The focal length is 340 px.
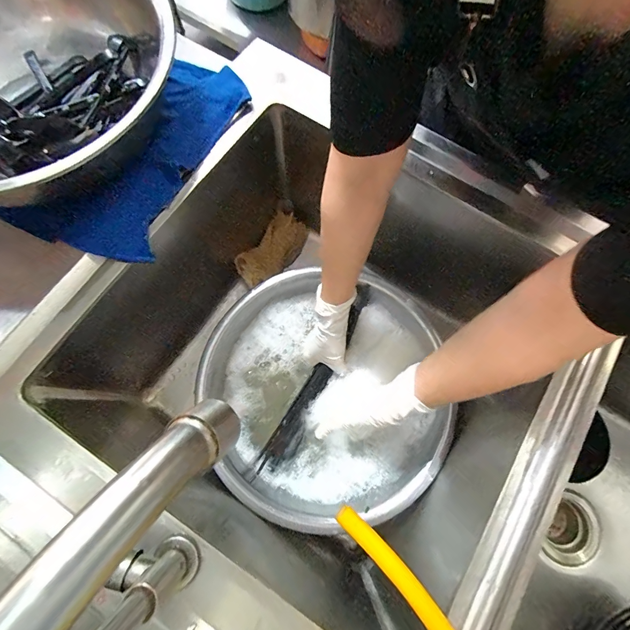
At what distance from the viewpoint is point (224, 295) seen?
63.8 centimetres

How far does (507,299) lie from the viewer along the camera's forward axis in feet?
1.087

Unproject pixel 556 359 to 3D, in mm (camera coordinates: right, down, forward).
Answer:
(205, 38, 287)

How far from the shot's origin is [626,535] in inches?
22.74

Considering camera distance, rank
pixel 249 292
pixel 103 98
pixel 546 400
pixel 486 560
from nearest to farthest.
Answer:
pixel 486 560, pixel 546 400, pixel 103 98, pixel 249 292

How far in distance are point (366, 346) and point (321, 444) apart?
6.75 inches

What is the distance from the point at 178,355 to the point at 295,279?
0.849ft

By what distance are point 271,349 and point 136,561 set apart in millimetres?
326

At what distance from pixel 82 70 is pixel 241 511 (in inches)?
25.64

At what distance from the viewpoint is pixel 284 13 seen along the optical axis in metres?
1.448

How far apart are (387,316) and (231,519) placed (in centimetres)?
39.5

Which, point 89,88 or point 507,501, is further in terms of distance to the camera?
point 89,88

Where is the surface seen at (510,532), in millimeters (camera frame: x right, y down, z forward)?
(181, 201, 313)

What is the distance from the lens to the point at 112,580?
0.257 m

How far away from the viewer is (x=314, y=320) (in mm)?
576

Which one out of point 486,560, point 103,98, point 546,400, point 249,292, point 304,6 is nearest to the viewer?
point 486,560

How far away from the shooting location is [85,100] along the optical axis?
1.375 ft

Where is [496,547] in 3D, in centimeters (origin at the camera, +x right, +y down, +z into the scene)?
(16.7, 21.4, 31.0)

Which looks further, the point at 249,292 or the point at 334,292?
the point at 249,292

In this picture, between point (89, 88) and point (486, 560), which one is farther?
point (89, 88)

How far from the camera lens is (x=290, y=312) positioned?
56.7cm

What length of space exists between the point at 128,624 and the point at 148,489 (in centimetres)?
20.4

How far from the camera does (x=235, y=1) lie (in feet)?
4.574
